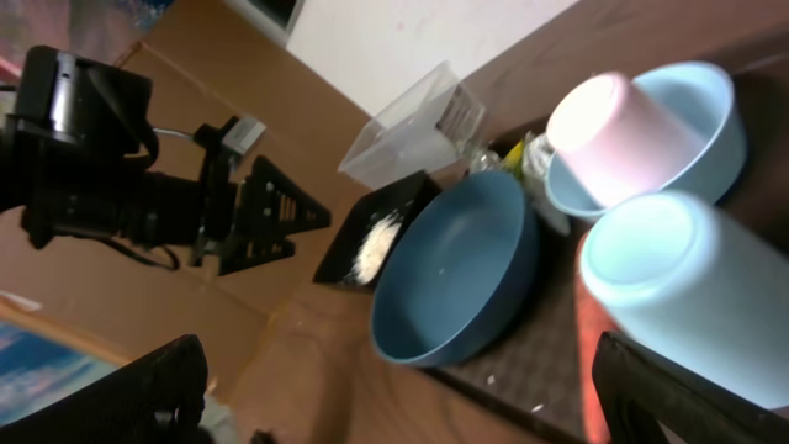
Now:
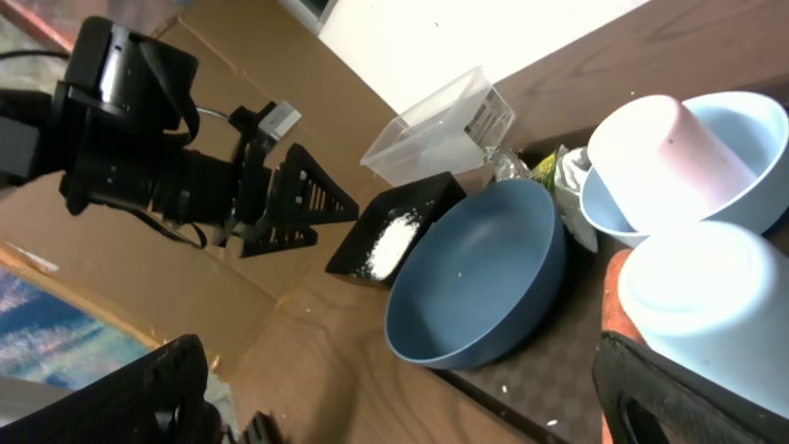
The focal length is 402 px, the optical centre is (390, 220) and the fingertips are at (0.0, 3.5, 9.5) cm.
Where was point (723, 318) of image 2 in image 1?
[673, 284]
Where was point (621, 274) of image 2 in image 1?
[583, 251]
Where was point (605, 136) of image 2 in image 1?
[562, 119]
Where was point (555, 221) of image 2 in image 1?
[524, 208]
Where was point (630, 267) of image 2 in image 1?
[590, 242]
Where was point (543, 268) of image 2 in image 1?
[515, 255]
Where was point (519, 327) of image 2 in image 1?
[499, 316]
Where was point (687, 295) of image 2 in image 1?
[641, 265]
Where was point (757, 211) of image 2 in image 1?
[709, 178]
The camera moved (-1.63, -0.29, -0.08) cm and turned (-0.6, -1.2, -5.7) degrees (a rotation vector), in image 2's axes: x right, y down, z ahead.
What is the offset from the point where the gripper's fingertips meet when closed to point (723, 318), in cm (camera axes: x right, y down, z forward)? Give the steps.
Same point in image 1: (673, 284)
Lens distortion: small
With the camera's turn undone = (673, 284) rotated by (0.6, 1.2, 5.7) degrees = (677, 309)
Parallax in x = 677 - 723 = -46 px
Pixels from centre = 677 - 390 = 287 px
Depth = (focal length * move right - pixels from centre * move ahead) / parallax = (402 * (-1.63) - 287 * (-0.08)) / (-46) = (-655.26 - (-22.96)) / (-46) = -632.3 / (-46) = 13.7 cm
Right of the camera ~ 11.5 cm
Down from the camera ~ 3.4 cm
Offset = (right, down, depth) - fingertips = (11.5, 3.4, 13.7) - (0.0, 3.5, 9.5) = (11.5, -0.1, 4.2) cm
Is that point where the fingertips would close? no
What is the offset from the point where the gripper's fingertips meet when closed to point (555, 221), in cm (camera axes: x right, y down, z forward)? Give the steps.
Same point in image 1: (524, 208)
Lens distortion: small
With the camera's turn undone = (524, 208) rotated by (0.6, 1.2, 5.7) degrees = (534, 218)
Parallax in x = 534 - 555 = -21 px
Pixels from centre = 534 - 390 = 144 px
Depth = (focal length * move right - pixels from centre * move ahead) / parallax = (402 * (-1.63) - 144 * (-0.08)) / (-21) = (-655.26 - (-11.52)) / (-21) = -643.74 / (-21) = 30.7 cm
Right of the camera = (x - centre x) * depth / focal length = (555 - 390) * 30.7 / 402 = 12.6 cm
Down from the camera = (y - centre y) * depth / focal length = (221 - 220) * 30.7 / 402 = 0.1 cm
Offset = (right, down, depth) - fingertips = (12.6, 0.1, 30.7) - (0.0, 3.5, 9.5) = (12.6, -3.4, 21.2) cm
Is that point where the fingertips would close? no
